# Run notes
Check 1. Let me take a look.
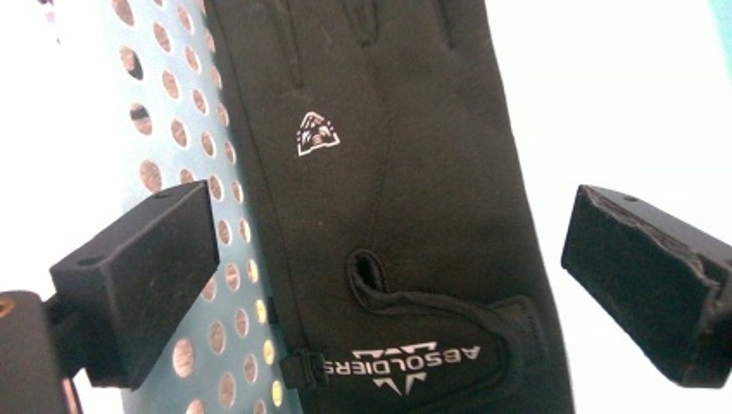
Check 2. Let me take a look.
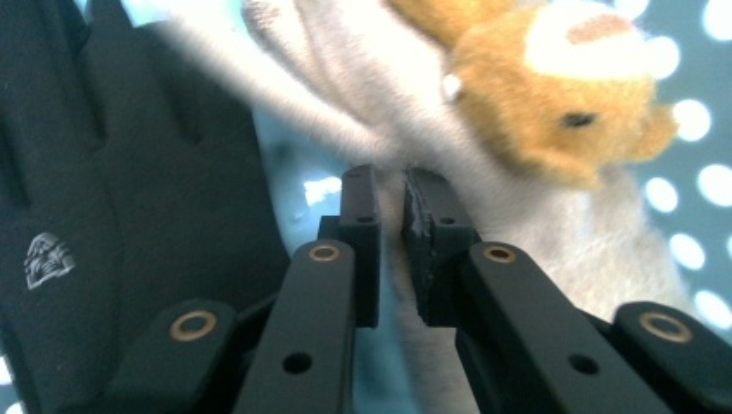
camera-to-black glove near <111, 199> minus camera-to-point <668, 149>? 2.7 centimeters
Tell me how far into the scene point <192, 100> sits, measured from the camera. 10.8 centimeters
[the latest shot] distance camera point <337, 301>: 6.3 centimeters
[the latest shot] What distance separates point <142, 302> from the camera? 10.1 centimeters
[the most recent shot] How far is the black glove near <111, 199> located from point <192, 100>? 3.6 centimeters
